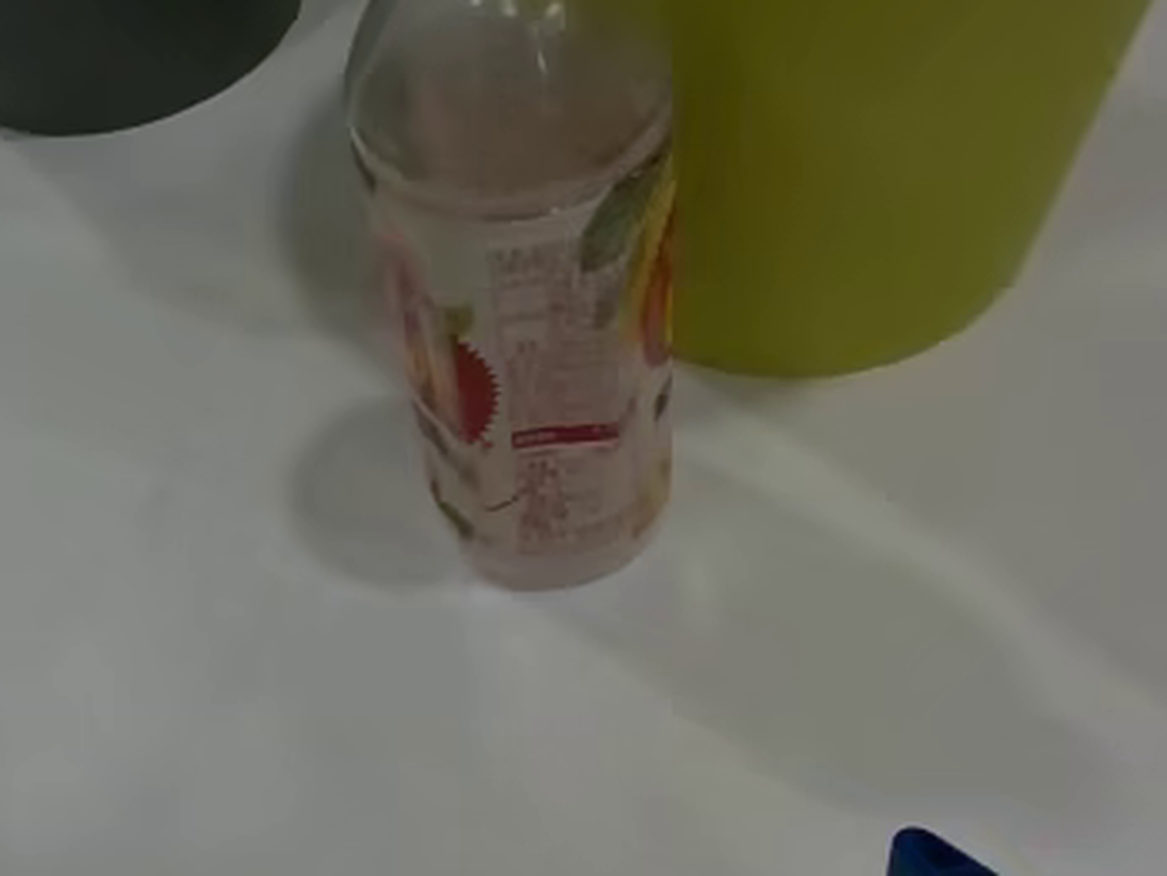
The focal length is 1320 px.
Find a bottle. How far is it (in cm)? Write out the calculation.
Location: (513, 148)
Edge pixels: (367, 193), (671, 125)
Span in the image = sqrt((671 - 367)**2 + (193 - 125)**2) = 312 px
Physical span ~ 6.1 cm
Distance from the camera = focal length * physical span / span in the image = 1320 * 6.1 / 312 = 25.8 cm
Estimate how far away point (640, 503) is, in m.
0.35
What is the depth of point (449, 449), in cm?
32.8
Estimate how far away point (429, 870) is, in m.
0.32
